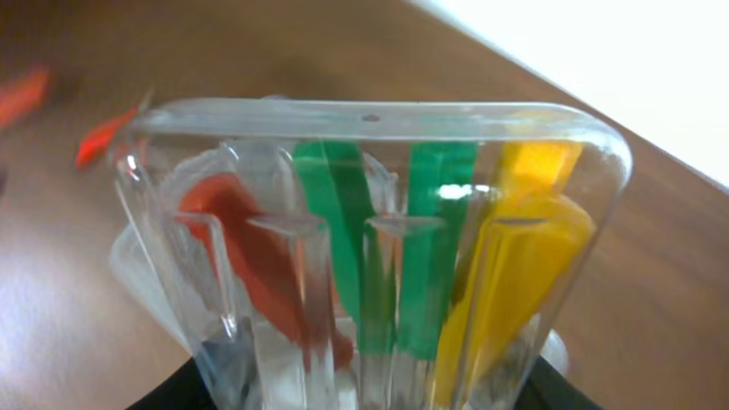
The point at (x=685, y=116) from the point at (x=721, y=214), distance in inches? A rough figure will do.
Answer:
4
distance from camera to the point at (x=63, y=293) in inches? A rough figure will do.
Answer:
15
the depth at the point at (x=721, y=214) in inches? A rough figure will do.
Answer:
15
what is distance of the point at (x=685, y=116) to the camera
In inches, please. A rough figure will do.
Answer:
15
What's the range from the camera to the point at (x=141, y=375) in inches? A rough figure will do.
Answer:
14
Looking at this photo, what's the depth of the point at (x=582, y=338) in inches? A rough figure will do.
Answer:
14
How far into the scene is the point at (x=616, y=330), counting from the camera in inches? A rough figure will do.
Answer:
14
